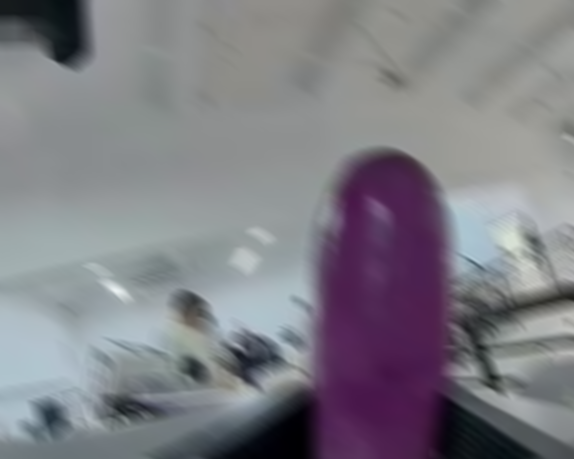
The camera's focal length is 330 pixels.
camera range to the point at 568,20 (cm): 203.2
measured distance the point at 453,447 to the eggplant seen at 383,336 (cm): 3.9
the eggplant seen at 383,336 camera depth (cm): 7.7
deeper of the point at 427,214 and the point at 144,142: point at 144,142
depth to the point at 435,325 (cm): 7.8
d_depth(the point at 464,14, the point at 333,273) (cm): 208.5
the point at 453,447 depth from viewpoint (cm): 7.1
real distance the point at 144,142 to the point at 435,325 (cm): 315.1
